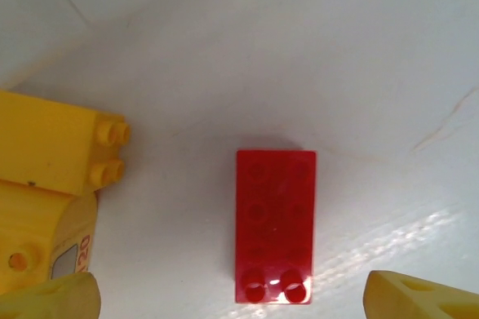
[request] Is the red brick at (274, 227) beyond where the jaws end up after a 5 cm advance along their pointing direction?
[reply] No.
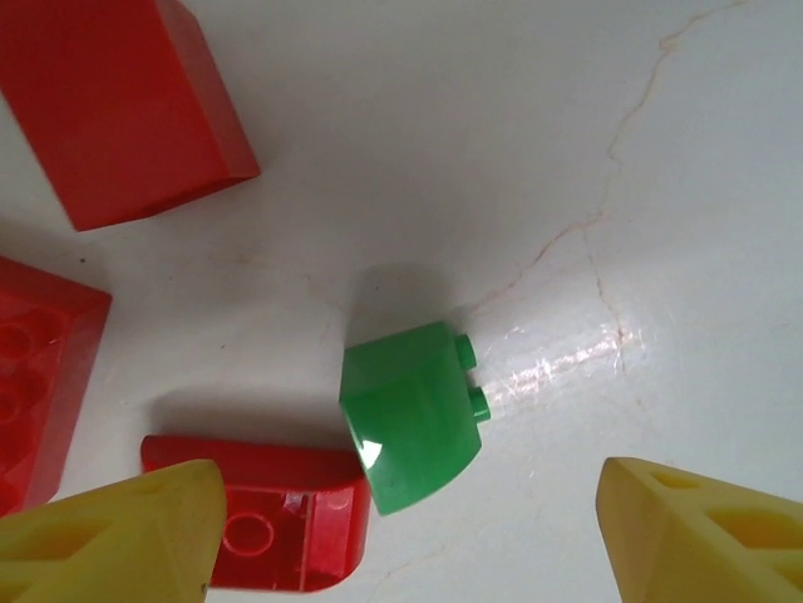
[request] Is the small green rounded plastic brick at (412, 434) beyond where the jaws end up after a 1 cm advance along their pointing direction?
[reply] Yes.
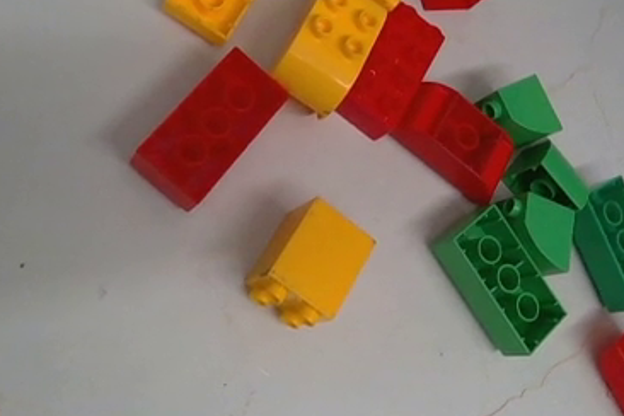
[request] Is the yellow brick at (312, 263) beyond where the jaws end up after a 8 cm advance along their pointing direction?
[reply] Yes.
